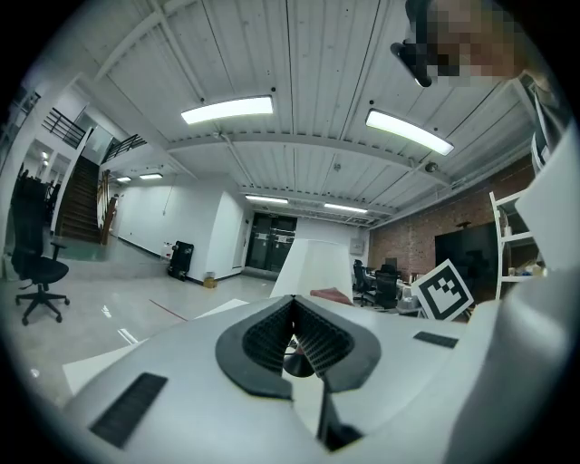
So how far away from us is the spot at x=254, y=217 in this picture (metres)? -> 4.672 m
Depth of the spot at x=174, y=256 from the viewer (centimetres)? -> 265.4 cm
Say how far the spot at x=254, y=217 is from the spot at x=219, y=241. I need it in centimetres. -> 172.8 cm
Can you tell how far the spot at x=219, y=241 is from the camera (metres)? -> 3.199 m
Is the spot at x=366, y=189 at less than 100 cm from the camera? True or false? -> False
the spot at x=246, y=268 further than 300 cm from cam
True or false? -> True
